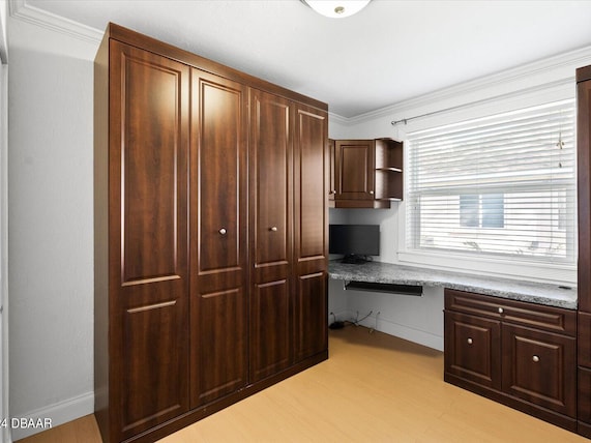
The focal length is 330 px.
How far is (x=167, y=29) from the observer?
7.19ft

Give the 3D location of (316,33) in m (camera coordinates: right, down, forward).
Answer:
(0.14, -1.27, 2.22)

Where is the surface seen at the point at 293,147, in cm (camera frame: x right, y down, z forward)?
(-2, -62, 276)

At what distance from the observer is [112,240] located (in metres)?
1.82

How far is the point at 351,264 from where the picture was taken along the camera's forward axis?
12.2ft

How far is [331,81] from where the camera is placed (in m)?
3.01

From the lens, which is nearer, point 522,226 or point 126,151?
point 126,151

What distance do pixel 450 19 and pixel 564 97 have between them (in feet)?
4.18

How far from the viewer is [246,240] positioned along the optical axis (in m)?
2.43

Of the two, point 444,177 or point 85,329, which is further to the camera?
point 444,177

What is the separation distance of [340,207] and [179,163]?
1.93 meters

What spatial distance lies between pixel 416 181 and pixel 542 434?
92.9 inches

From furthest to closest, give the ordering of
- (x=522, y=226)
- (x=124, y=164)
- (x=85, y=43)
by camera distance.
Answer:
(x=522, y=226), (x=85, y=43), (x=124, y=164)

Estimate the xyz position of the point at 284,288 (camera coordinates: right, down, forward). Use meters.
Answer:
(-0.09, 0.55, 2.69)

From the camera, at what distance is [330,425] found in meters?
2.14

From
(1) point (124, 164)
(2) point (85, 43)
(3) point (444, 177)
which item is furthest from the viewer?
(3) point (444, 177)

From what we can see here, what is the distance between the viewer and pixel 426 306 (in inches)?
134

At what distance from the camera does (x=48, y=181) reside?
2.11 meters

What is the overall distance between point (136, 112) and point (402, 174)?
8.91 feet

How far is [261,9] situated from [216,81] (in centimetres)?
54

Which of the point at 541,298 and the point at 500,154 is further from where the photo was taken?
the point at 500,154

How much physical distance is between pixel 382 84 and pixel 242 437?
3.04 metres

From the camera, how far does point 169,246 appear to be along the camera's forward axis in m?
2.04
